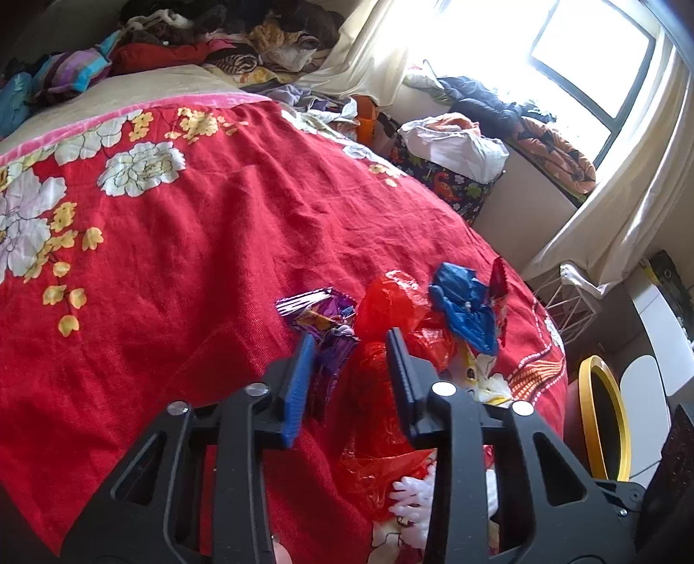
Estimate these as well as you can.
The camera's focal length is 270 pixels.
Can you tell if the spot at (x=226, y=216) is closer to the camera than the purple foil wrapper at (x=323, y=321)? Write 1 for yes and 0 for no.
0

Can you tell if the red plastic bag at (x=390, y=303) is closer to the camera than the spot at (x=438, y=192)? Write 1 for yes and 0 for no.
1

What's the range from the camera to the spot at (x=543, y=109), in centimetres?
Estimated at 101.1 cm.

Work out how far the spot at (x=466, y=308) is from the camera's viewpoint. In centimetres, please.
18.1 cm.

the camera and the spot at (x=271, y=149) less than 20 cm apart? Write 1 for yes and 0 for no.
0

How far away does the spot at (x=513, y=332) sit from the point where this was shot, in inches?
It's about 10.6 in away.

